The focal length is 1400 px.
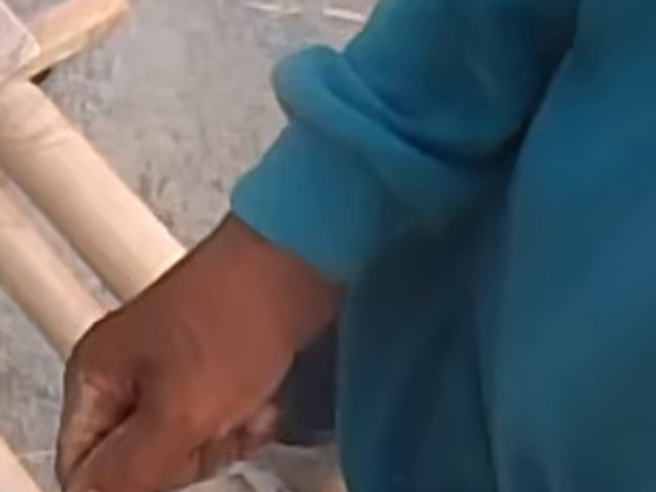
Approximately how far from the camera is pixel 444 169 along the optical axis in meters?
0.44

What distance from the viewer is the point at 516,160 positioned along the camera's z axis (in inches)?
17.43

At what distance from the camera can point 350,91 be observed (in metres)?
0.44

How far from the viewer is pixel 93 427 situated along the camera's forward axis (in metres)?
0.47

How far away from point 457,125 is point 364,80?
3.1cm

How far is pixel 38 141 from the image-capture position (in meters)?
1.42

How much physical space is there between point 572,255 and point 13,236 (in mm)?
1098

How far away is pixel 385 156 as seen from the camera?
442mm

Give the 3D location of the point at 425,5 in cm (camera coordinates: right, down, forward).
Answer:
(2.8, -7.2, 43.3)

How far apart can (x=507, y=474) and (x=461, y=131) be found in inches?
4.13

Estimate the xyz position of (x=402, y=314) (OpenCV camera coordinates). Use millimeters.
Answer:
(28, 27, 551)

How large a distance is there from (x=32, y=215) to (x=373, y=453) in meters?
0.92

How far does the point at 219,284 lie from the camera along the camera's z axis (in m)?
0.45

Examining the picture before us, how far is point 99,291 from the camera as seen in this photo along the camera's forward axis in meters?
1.45

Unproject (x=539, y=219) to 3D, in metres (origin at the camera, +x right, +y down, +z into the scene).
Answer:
(0.060, -0.007, 0.422)

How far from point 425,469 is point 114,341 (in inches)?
5.24

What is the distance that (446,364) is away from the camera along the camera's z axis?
522mm
